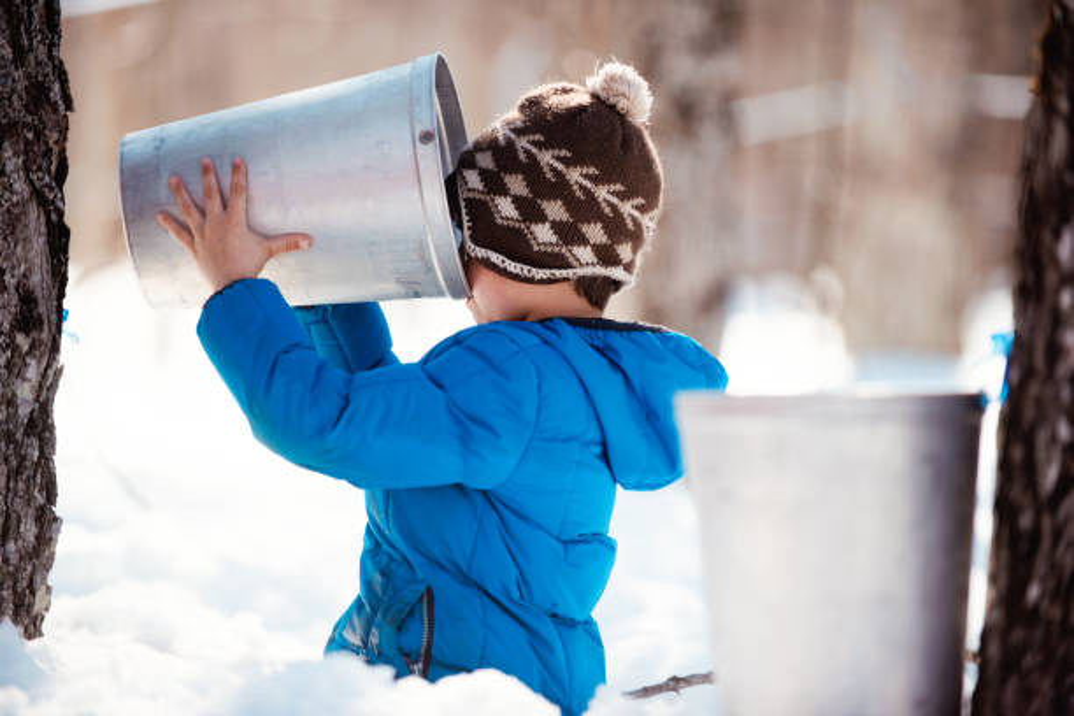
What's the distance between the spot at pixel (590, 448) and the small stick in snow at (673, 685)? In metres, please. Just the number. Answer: 0.21
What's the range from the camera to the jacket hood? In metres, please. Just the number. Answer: 1.29
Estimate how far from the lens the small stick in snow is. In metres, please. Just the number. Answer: 1.21
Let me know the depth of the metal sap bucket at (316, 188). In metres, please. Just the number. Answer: 1.24
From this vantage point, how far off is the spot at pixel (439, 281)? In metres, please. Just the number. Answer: 1.26
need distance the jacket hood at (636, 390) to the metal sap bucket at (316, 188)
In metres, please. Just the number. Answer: 0.32
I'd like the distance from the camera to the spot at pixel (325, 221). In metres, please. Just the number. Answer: 1.25
